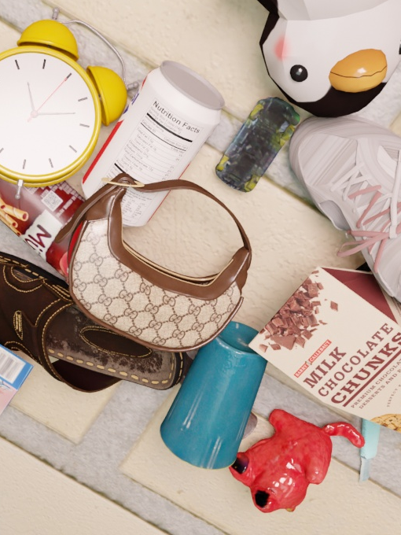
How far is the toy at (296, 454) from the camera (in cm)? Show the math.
Edge pixels: (257, 508), (350, 423)
Actual size ≈ 12.9 cm
Size in pixels = √((350 - 257)² + (508 - 423)²) = 126 px
Focal length ≈ 720 px
Depth = focal length · actual size / size in pixels = 720 · 12.9 / 126 = 73.7 cm
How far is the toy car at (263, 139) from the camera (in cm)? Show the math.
Edge pixels: (286, 101), (229, 185)
Actual size ≈ 8.6 cm
Size in pixels = √((286 - 229)² + (185 - 101)²) = 102 px
Depth = focal length · actual size / size in pixels = 720 · 8.6 / 102 = 60.7 cm
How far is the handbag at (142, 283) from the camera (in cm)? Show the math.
Edge pixels: (54, 241), (250, 241)
Actual size ≈ 16.5 cm
Size in pixels = 250 - 54 = 196 px
Depth = focal length · actual size / size in pixels = 720 · 16.5 / 196 = 60.6 cm
